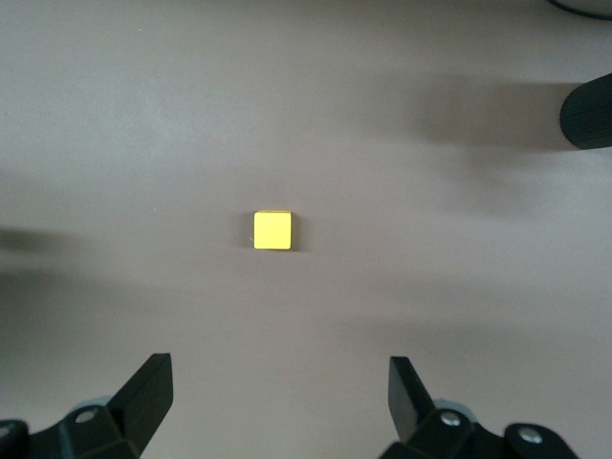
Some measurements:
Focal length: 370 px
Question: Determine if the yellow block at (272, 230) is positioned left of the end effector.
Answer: Yep

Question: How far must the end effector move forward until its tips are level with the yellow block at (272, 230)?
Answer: 340mm.

